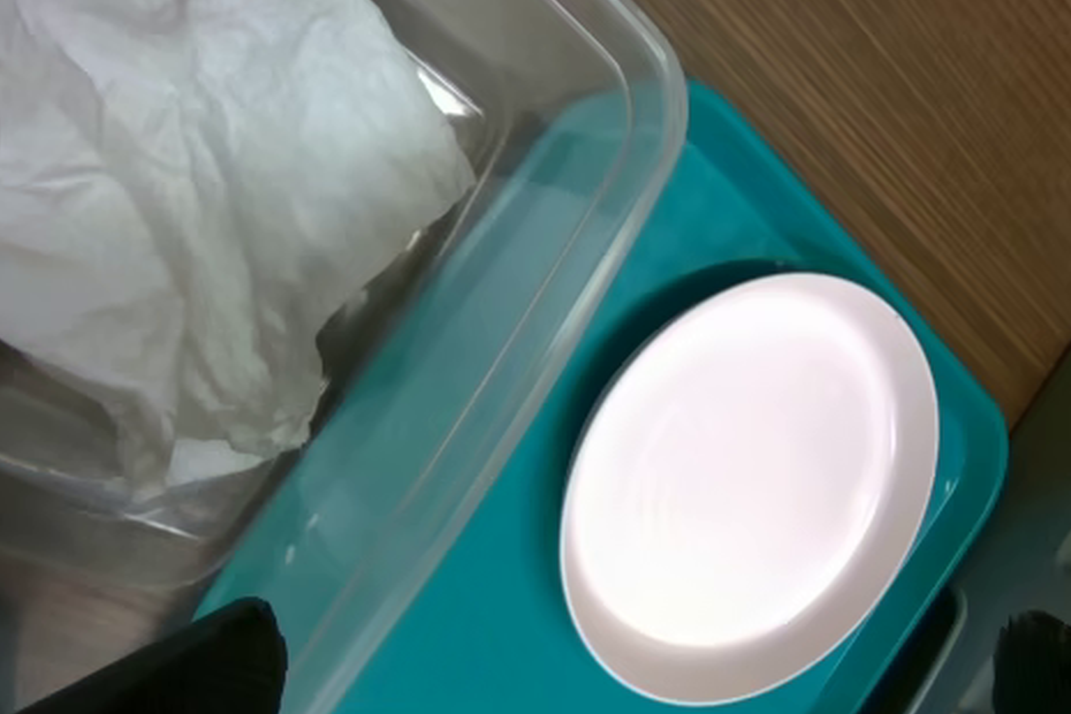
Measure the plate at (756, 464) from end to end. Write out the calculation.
Real span ≈ 18.8 cm
Opposite edges: (620, 680), (876, 295)
Apparent span = sqrt((876 - 620)^2 + (680 - 295)^2) = 462 px
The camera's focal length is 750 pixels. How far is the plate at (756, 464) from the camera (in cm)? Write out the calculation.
Depth = focal length * real span / apparent span = 750 * 18.8 / 462 = 30.5 cm
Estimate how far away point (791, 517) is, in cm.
33.5
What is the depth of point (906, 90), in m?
0.32
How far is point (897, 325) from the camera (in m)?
0.32
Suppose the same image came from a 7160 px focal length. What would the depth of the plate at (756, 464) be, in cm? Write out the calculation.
Depth = focal length * real span / apparent span = 7160 * 18.8 / 462 = 291.4 cm
